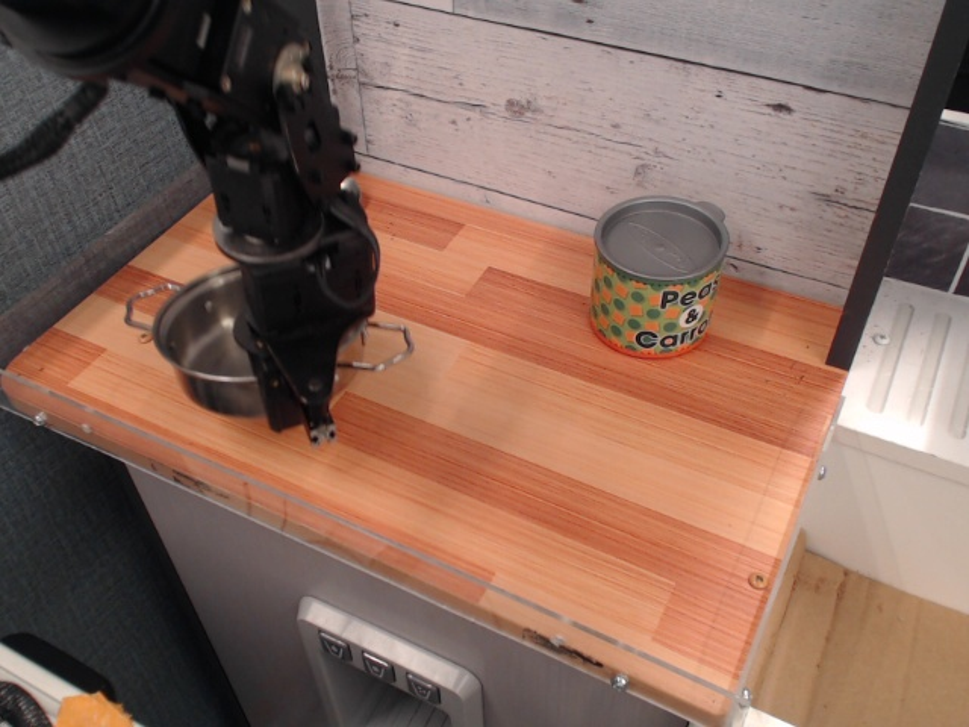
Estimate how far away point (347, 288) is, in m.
0.357
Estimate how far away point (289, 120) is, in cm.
28.4
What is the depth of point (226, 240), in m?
0.328
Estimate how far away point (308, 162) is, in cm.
30.1
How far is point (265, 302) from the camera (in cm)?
34.4
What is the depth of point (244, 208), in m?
0.319
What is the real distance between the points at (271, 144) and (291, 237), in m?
0.033
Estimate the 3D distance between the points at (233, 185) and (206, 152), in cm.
1.7
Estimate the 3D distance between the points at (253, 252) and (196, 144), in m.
0.041
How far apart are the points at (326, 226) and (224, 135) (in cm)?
4.8
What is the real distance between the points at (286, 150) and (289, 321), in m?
0.073
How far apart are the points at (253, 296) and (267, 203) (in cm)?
4.5
